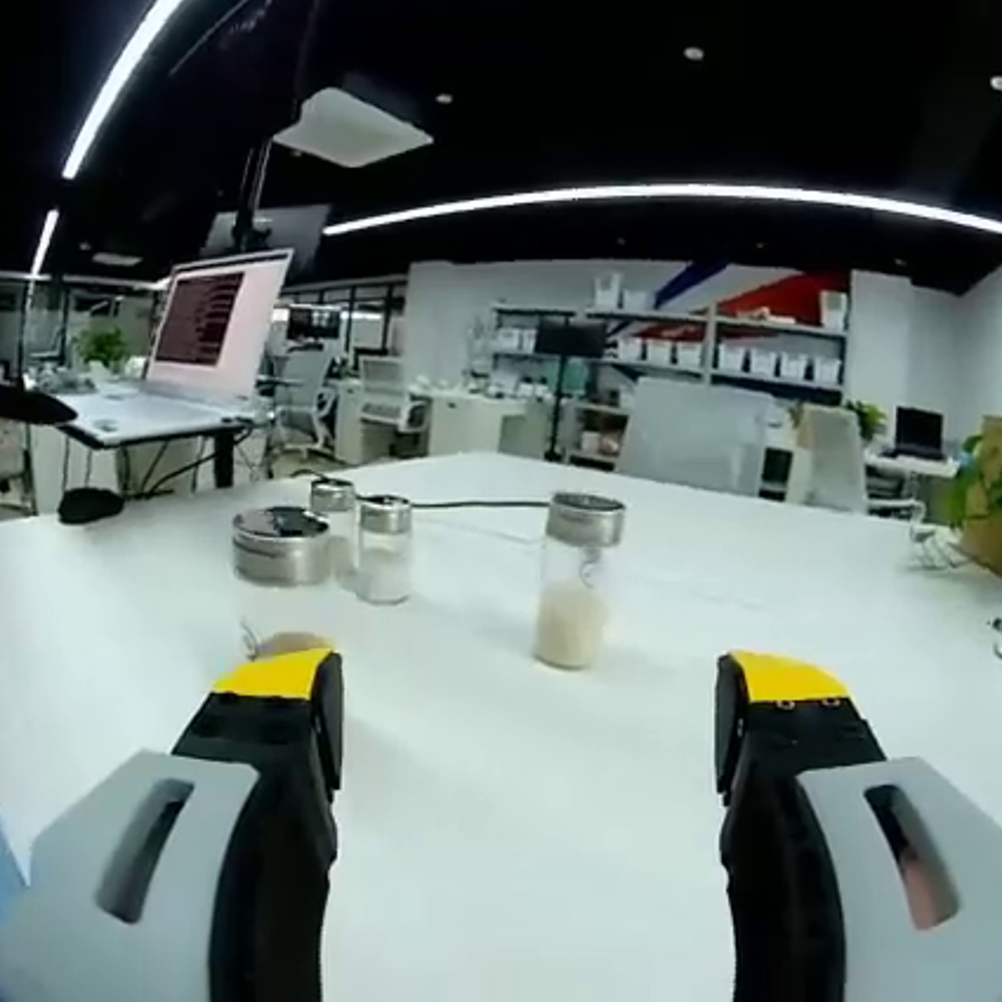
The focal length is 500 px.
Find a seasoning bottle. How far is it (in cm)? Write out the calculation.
Location: (588, 524)
Endpoints: (543, 575), (606, 585)
Size in pixels = √((606 − 543)² + (585 − 575)²) = 64 px
True size ≈ 4.5 cm
Distance = focal length × true size / size in pixels = 500 × 4.5 / 64 = 35.2 cm
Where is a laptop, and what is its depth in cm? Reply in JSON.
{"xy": [918, 430], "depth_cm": 244.6}
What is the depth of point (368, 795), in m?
0.19
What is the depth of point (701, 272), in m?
4.92
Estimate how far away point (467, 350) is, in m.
5.57
